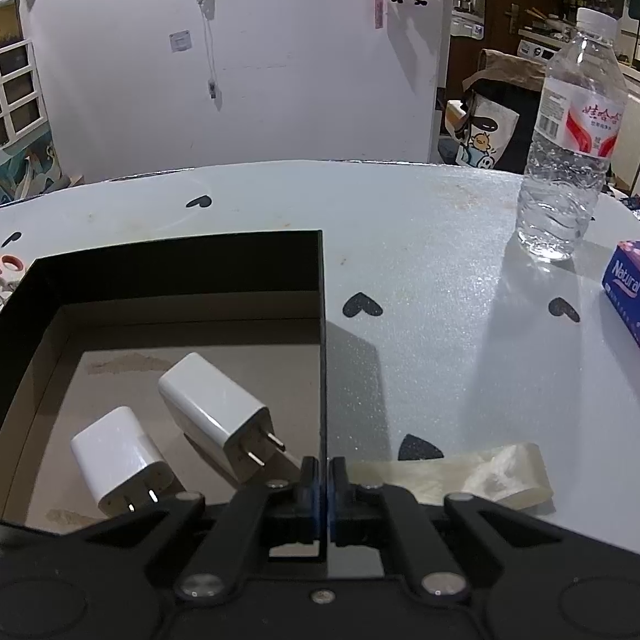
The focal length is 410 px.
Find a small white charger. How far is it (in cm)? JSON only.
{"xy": [211, 409], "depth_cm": 17.5}
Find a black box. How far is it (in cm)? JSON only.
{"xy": [82, 341], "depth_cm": 26.4}
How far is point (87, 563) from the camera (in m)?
0.051
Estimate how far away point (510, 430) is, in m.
0.219
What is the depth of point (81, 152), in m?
0.992
